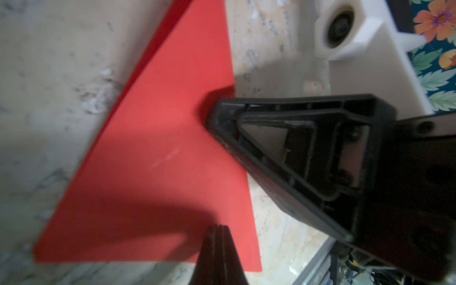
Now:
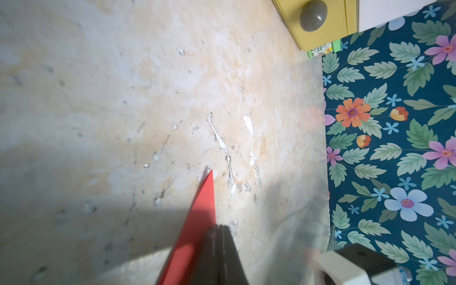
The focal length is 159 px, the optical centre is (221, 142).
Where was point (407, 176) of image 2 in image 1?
out of view
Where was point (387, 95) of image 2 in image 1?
out of view
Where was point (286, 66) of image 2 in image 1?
out of view
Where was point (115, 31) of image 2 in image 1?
out of view
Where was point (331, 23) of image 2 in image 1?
out of view
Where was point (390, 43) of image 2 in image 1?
out of view
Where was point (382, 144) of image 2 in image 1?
out of view
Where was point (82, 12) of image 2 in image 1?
out of view
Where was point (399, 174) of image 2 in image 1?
out of view
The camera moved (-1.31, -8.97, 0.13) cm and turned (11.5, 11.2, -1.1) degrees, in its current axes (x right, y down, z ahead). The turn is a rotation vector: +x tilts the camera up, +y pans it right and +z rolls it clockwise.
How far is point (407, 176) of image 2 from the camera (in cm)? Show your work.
Same point in image 1: out of view, so can't triangulate
Depth ≈ 44.5 cm
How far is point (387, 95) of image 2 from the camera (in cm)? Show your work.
Same point in image 1: out of view, so can't triangulate
Depth ≈ 45.8 cm
